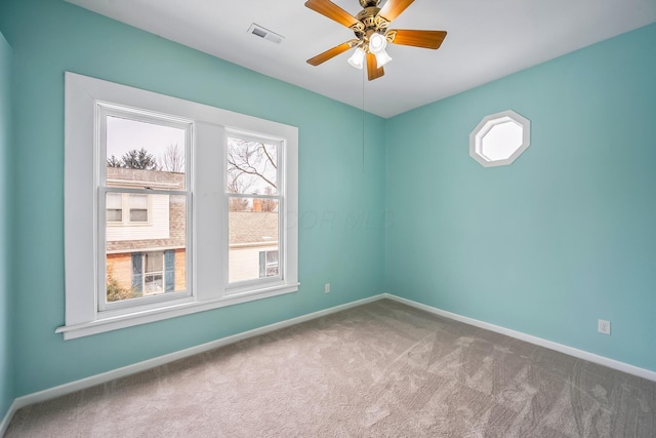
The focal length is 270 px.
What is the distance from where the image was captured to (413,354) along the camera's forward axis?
2.54 metres

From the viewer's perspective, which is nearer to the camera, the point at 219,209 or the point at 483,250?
the point at 219,209

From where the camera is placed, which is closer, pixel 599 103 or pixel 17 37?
pixel 17 37

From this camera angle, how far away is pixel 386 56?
6.41ft

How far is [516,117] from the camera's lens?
113 inches

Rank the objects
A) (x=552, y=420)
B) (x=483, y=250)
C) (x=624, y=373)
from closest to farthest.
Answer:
(x=552, y=420)
(x=624, y=373)
(x=483, y=250)

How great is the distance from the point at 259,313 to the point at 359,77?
2.79m

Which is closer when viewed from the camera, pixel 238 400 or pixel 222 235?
pixel 238 400

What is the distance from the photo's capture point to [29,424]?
5.54ft

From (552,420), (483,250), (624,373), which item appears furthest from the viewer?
(483,250)

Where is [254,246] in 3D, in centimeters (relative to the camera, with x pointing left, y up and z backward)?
(81, -31, -302)

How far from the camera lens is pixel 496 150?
10.3ft

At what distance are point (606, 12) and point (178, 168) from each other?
11.9ft

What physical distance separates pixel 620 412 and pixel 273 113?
373 cm

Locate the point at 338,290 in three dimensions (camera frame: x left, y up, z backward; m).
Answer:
(-0.15, -0.97, -3.69)

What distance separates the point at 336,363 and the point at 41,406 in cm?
208

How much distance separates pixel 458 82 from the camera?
3.09m

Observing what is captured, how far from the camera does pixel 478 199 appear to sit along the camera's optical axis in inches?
127

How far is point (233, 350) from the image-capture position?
2.59 metres

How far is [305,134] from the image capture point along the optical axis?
3303 mm

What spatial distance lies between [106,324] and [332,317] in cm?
226

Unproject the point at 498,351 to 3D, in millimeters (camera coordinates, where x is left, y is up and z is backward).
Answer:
(-1628, -1261, -2596)

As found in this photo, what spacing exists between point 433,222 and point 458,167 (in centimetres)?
76
